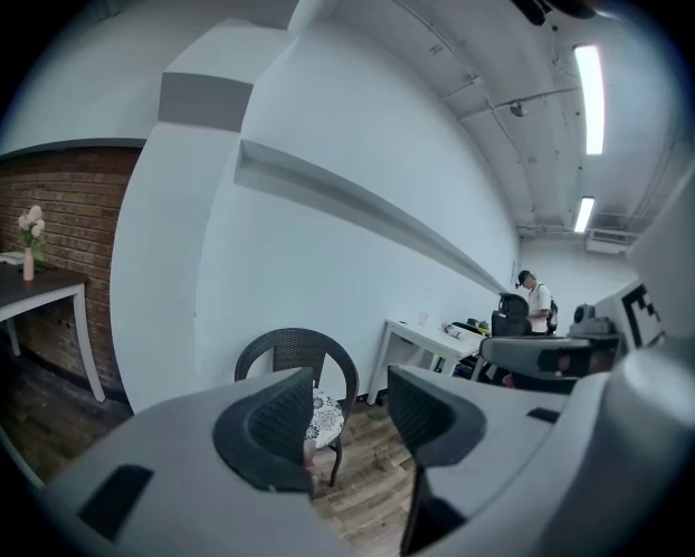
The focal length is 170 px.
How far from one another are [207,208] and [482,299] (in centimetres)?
321.8

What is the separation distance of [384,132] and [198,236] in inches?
45.62

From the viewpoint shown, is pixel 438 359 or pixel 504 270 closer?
pixel 438 359

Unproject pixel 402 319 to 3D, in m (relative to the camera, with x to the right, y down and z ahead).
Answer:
(0.454, 0.335, 1.321)

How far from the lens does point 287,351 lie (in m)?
0.82

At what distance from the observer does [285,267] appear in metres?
0.85

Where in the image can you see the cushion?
[323, 416]

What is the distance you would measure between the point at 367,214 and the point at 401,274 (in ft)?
1.73

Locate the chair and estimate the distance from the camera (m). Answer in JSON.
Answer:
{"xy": [281, 351], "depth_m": 0.806}

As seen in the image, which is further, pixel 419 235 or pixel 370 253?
pixel 419 235

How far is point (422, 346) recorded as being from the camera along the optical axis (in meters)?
0.95

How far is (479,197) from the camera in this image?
161.0 centimetres

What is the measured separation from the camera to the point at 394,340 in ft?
4.13

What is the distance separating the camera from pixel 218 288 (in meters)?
0.70

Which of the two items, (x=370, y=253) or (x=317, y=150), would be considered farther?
(x=370, y=253)

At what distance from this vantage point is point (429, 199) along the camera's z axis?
43.84 inches

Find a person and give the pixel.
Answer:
(536,304)

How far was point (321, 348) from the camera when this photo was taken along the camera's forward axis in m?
0.87

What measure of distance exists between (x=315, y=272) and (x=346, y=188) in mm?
503

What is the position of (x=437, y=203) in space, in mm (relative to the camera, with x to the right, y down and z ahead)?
(700, -594, 1164)
